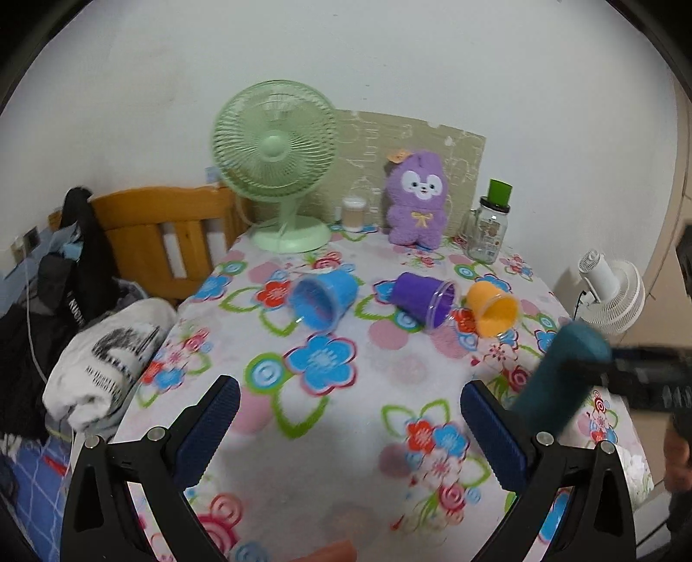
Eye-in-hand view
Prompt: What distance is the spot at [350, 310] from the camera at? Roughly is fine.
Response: ~15 in

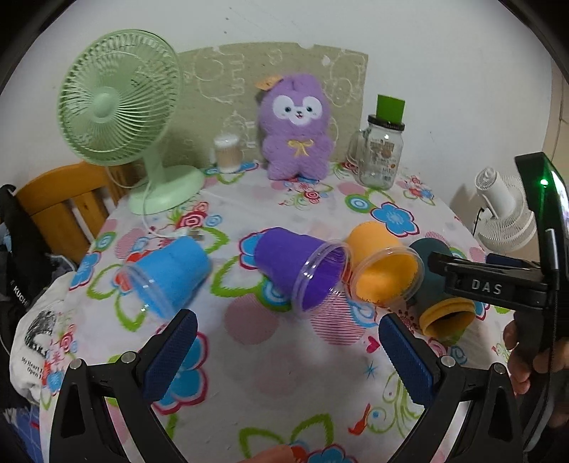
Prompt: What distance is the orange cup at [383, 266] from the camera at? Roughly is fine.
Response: ~9 in

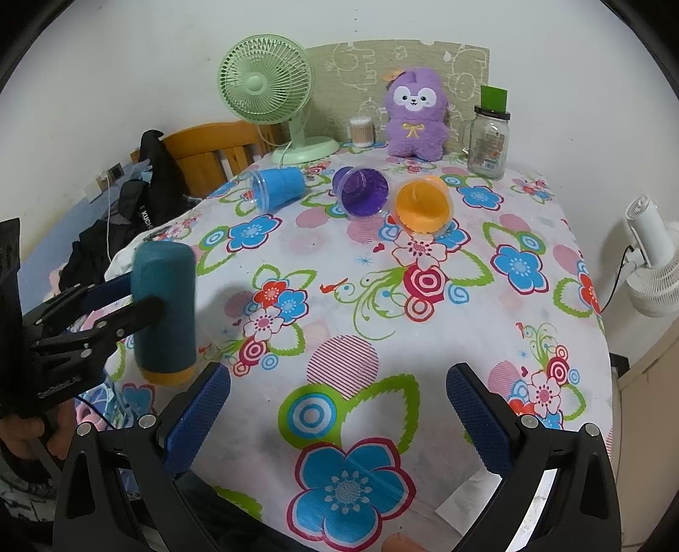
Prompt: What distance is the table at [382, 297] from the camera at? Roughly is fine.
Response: ~10 in

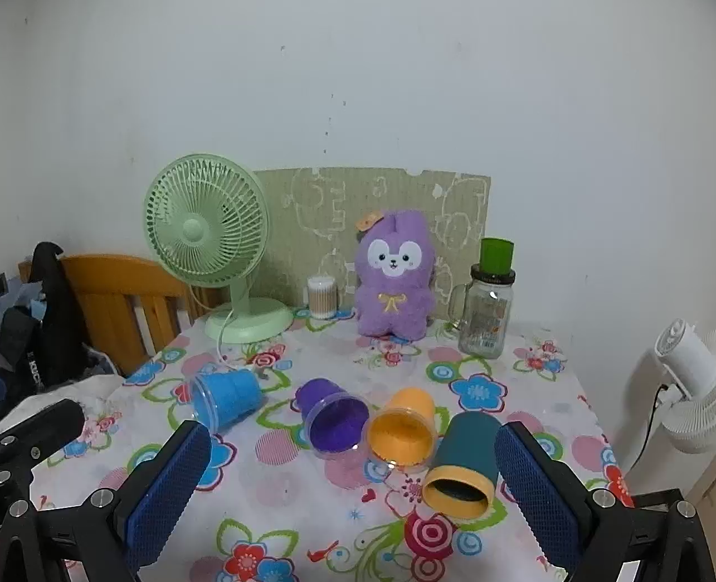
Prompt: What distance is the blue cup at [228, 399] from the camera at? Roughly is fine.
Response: ~14 in

